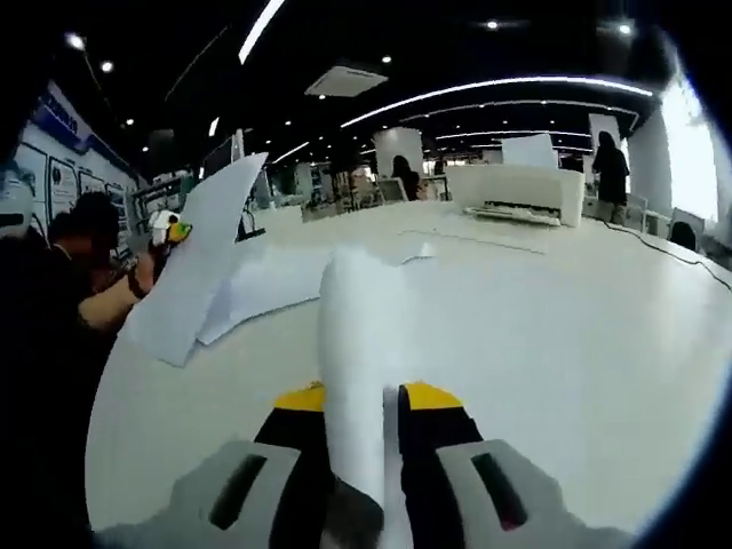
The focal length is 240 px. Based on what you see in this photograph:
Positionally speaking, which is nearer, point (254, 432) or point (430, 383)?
point (254, 432)

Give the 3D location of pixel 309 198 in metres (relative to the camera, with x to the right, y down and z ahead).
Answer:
(-1.299, -1.783, 5.115)

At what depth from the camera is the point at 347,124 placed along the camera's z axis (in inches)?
184.74

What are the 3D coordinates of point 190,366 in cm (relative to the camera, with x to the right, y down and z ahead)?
(-14.6, 7.3, 15.0)

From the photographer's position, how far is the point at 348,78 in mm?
2461

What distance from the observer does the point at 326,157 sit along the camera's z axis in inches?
194.63

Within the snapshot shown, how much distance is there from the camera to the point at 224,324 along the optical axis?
8.31 inches

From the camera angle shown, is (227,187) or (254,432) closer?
(254,432)

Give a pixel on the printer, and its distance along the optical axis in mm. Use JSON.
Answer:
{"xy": [519, 192], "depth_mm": 543}

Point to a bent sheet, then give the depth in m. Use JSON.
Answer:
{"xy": [200, 257], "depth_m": 0.243}

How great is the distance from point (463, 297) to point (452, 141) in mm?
6209

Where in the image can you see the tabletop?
[572, 343]

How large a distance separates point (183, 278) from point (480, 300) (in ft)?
1.10

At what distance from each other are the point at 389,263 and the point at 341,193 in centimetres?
517.9

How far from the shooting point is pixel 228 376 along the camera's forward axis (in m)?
0.14

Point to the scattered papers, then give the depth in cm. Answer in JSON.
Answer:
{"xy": [275, 280], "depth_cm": 31.2}

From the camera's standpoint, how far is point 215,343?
0.18 meters

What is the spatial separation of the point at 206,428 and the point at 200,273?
185mm

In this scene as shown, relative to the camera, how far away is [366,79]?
2551 mm

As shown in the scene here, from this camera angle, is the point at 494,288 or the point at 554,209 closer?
the point at 494,288

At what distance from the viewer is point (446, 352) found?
148mm
